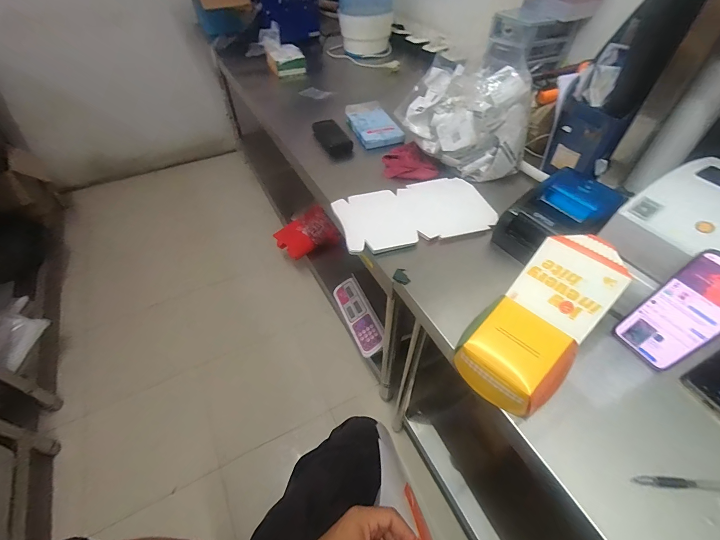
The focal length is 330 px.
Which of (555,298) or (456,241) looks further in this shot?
(456,241)

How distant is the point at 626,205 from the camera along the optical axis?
18.33 inches

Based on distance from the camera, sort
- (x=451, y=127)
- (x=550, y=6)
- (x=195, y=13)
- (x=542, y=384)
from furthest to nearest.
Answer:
(x=195, y=13), (x=550, y=6), (x=451, y=127), (x=542, y=384)

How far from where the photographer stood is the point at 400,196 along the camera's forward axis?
77.0 cm

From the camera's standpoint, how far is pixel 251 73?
130.7 centimetres

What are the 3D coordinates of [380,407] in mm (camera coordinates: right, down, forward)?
(76, 511, 1234)

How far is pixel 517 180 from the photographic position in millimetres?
801

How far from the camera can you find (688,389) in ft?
1.46

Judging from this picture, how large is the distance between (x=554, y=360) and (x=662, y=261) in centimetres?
20.9

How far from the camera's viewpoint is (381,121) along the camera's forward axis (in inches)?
37.78

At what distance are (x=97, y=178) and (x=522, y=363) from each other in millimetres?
2285

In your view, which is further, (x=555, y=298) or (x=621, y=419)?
(x=621, y=419)

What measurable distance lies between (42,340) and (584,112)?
173.4 centimetres

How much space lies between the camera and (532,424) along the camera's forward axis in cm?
58.9

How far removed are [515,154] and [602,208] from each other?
27.6cm

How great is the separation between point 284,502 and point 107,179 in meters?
2.12

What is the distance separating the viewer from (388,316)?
82.2cm

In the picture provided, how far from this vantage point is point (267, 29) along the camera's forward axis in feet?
3.88

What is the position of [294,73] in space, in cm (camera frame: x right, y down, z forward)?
(-24.5, -73.4, 124.5)

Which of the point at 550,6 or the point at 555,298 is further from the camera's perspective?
the point at 550,6

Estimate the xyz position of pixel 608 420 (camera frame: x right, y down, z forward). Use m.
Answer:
(0.389, 0.235, 0.520)

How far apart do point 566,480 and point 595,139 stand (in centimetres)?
63.5

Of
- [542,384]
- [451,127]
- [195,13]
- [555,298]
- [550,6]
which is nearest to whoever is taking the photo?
[542,384]
